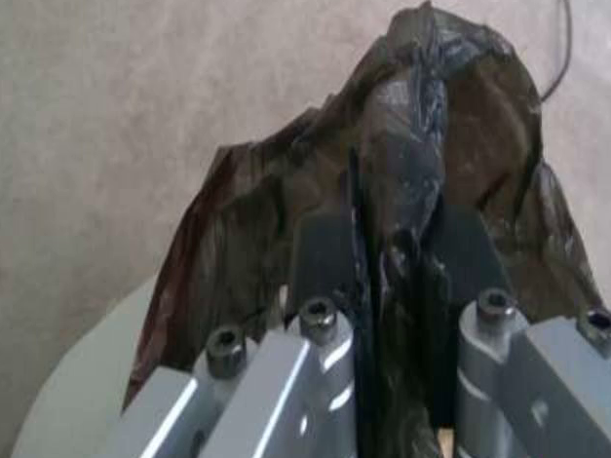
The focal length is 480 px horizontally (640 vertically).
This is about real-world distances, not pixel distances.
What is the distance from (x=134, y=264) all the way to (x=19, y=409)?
11.3 cm

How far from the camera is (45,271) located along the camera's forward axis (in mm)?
394

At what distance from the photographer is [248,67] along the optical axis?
528mm

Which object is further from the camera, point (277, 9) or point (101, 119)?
point (277, 9)

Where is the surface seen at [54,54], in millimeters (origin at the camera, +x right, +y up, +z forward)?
(-227, 119, 439)

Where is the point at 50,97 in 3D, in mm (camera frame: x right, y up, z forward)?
(-223, 87, 428)

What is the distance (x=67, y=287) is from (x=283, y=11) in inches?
13.10

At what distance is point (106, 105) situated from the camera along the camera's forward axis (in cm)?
44.8

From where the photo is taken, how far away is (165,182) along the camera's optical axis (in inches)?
17.89

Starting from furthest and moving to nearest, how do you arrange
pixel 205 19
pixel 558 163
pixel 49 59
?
pixel 558 163 → pixel 205 19 → pixel 49 59

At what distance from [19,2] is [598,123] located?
88.7 centimetres

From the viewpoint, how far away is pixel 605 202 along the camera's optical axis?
769mm

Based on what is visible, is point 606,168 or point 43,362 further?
point 606,168

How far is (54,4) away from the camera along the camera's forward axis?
45.0 cm

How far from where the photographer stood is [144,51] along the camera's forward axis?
0.48 metres

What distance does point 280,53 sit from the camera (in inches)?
21.72

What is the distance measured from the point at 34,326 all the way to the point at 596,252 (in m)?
0.75

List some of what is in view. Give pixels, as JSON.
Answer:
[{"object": "trash bin", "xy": [67, 434]}]
